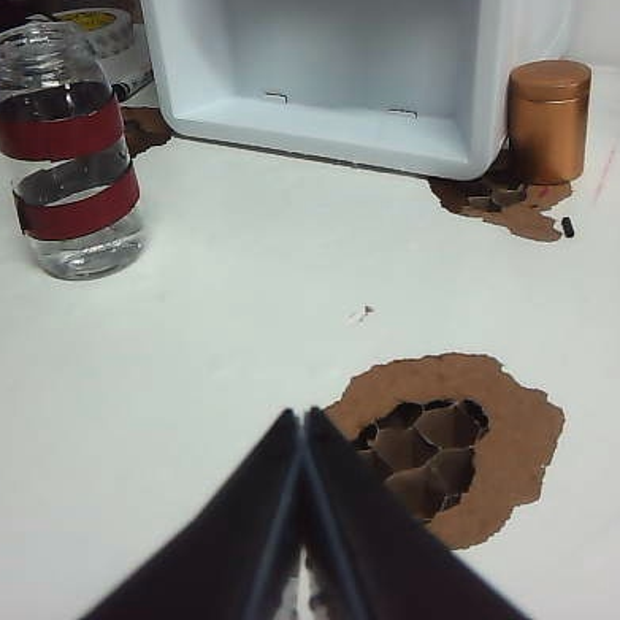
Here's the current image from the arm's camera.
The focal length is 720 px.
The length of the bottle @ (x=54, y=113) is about 0.135 m.
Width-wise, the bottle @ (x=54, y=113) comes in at 0.057 m.
